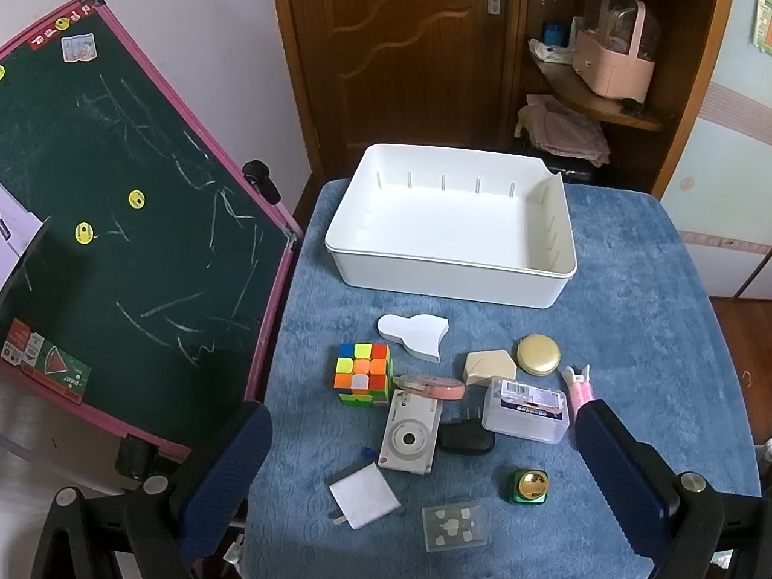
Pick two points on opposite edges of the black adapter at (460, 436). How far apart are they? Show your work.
True size: about 6.1 cm
Opposite edges: (437, 436), (495, 436)
Apparent size = 495 - 437 = 58 px
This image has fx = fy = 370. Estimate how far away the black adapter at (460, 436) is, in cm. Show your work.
Distance = focal length * true size / apparent size = 370 * 6.1 / 58 = 38.9 cm
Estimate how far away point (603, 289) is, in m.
0.500
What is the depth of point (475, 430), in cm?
37.4
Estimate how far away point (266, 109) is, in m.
1.112
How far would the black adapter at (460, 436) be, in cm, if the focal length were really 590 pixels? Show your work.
Distance = focal length * true size / apparent size = 590 * 6.1 / 58 = 62.1 cm
